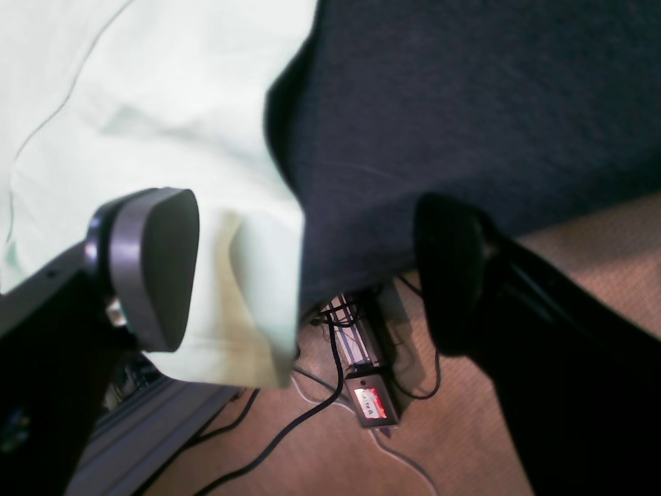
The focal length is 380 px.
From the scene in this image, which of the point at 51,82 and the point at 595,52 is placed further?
the point at 51,82

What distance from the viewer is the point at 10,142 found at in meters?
0.17

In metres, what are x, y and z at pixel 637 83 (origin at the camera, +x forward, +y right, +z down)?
(0.096, 0.074, -0.040)

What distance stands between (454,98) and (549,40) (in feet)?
0.08

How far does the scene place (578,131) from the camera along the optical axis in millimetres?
101

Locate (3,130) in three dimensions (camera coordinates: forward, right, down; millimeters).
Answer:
(167, -156, -56)

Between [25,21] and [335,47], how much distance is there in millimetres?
140

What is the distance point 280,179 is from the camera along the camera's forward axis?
0.13 meters

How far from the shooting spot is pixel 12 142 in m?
0.17

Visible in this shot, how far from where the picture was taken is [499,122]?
0.11m

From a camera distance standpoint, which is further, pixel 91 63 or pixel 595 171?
pixel 91 63

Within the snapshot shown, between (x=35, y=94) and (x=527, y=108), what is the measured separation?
0.633 ft

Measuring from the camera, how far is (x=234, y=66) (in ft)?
0.41

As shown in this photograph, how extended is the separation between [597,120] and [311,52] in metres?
0.08

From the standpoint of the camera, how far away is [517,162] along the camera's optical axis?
106 millimetres

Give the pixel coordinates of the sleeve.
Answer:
(184, 116)

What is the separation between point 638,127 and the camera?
9.8 cm
